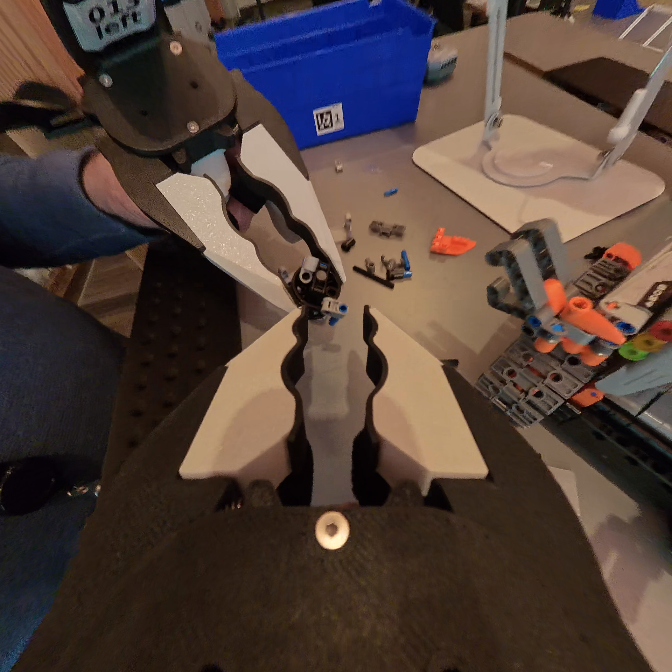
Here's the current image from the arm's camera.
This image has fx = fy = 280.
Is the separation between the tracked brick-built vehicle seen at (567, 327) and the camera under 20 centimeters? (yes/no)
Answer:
yes
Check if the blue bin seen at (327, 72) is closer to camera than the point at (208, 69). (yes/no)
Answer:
no
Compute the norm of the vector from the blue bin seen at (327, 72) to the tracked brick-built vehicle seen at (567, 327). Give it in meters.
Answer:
0.407 meters
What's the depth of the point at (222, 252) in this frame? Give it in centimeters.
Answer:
15.4 centimeters
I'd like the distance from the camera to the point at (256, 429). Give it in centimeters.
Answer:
7.2 centimeters
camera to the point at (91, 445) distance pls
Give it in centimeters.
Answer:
21.3 centimeters
